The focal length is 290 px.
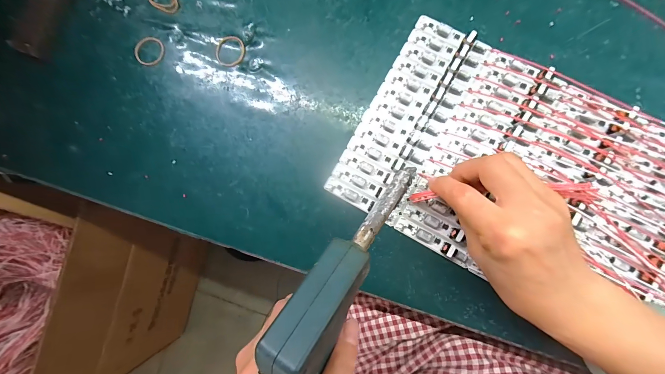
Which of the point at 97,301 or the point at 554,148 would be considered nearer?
the point at 554,148

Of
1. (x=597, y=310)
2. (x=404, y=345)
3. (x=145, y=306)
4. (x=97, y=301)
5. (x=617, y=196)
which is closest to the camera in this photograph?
(x=597, y=310)

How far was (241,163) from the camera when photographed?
292mm

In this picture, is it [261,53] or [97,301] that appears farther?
[97,301]

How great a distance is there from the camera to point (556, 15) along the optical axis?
275mm

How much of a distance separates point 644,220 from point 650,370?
12.7cm

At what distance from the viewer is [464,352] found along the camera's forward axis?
0.985ft

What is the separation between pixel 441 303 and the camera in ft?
0.873

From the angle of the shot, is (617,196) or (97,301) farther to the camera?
(97,301)

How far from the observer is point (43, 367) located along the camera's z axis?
0.563m

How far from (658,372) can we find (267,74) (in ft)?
1.224

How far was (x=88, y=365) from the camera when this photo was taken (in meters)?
0.695

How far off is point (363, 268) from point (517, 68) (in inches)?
9.30

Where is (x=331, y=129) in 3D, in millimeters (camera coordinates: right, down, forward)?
(-1, -56, 285)

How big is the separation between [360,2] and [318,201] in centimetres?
20.4

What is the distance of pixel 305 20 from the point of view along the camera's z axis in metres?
0.297

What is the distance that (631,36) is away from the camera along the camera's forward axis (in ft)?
0.880

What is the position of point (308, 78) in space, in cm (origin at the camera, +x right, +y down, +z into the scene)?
(-2.4, -10.9, 29.4)

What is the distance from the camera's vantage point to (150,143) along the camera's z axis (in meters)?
0.306

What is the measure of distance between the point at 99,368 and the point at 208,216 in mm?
779

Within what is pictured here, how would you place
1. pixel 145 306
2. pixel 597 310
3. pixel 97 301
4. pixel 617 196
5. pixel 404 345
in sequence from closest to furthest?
pixel 597 310
pixel 617 196
pixel 404 345
pixel 97 301
pixel 145 306

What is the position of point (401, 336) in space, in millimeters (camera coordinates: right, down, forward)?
(76, 166, 325)

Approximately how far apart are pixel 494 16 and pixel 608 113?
0.440 feet
